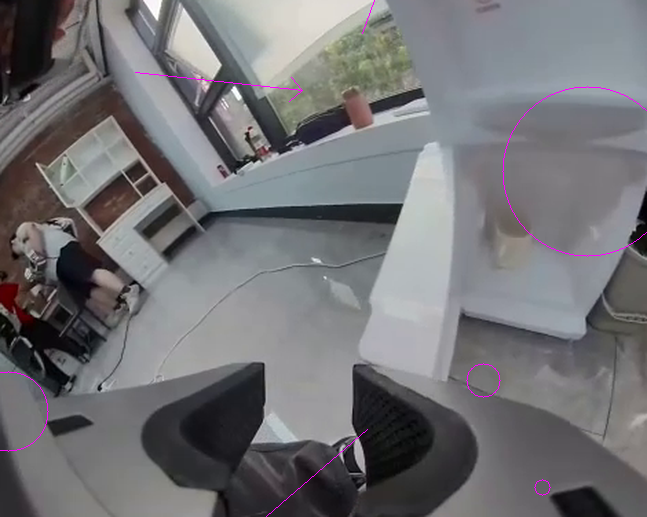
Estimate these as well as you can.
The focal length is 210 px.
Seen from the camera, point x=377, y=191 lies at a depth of 76.8 centimeters.
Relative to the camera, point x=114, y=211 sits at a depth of 197.1 centimeters.
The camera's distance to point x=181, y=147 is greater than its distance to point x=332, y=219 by 65.0 centimeters.
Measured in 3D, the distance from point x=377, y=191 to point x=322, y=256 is 34.4 centimeters.
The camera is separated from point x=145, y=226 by 229.9 centimeters.
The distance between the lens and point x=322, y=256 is 89.0 centimeters.
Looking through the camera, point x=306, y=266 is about 89.1 centimeters away.
